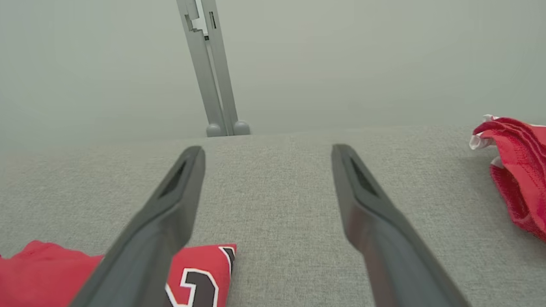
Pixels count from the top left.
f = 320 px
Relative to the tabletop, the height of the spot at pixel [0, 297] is 3.8cm.
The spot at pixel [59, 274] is 4.1cm above the tabletop.
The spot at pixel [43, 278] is 4.2cm above the tabletop.
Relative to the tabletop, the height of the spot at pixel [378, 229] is 14.5cm.
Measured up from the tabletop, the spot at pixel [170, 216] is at 15.2cm.
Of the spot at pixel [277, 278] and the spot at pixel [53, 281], the spot at pixel [277, 278] is lower.
